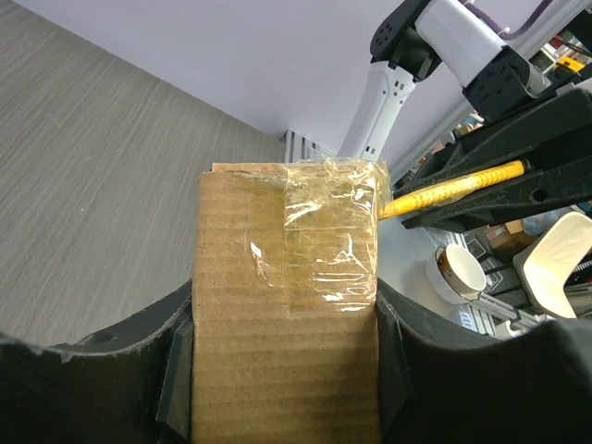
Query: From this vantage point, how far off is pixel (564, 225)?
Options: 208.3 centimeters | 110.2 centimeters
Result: 208.3 centimeters
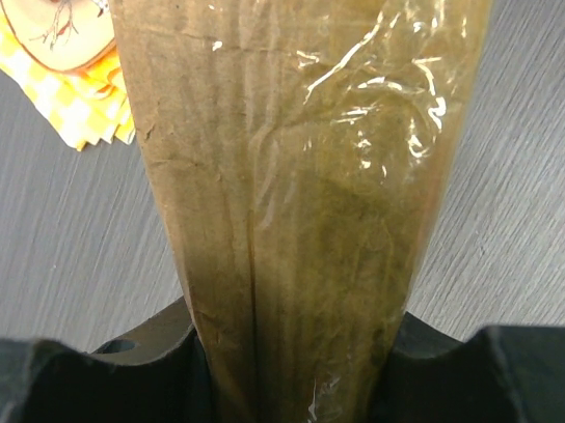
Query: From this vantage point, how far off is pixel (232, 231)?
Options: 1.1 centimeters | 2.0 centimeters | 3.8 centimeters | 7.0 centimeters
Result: 7.0 centimeters
